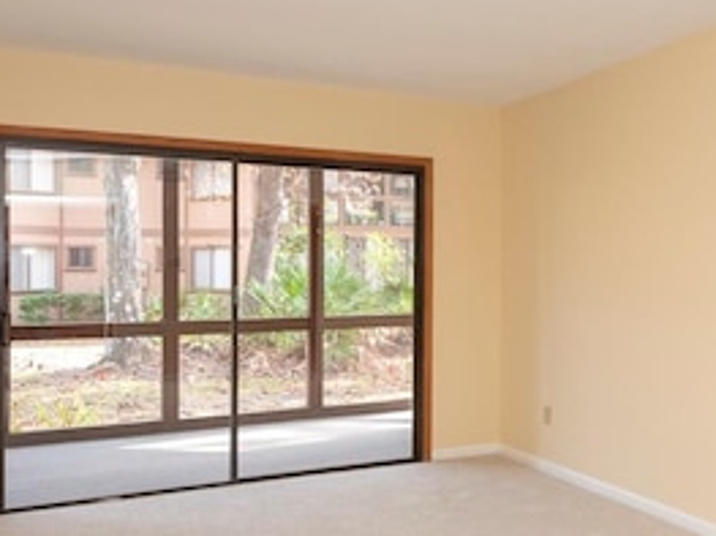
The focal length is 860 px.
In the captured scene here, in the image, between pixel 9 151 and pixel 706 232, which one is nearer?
pixel 706 232

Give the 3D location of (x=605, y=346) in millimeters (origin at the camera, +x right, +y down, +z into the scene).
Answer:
(1464, 466, 4914)

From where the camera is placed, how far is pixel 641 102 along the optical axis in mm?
4618

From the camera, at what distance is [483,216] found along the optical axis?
6138 mm

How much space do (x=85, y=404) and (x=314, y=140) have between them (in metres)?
2.40

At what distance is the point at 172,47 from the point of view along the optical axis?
16.1ft

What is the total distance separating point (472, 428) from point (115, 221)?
2757mm

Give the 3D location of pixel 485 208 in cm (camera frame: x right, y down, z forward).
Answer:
(93, -43, 614)

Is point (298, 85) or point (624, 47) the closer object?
point (624, 47)

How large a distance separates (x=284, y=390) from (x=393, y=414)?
3.46 feet

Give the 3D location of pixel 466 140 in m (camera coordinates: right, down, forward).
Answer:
(0.79, -0.90, 6.09)

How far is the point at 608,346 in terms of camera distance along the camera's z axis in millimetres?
4888

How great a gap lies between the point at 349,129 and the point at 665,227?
89.6 inches

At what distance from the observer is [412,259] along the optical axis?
615 centimetres

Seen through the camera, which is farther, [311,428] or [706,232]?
[311,428]

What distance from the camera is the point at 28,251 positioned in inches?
218

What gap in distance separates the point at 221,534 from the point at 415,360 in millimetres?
2058

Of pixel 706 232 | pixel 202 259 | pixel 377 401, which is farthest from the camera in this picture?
pixel 377 401

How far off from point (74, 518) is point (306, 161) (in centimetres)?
248

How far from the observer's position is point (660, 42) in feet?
14.2

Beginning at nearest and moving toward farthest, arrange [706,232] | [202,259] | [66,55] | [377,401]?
[706,232] → [66,55] → [202,259] → [377,401]

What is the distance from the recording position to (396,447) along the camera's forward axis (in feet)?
21.3

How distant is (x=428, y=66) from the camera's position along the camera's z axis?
5048mm
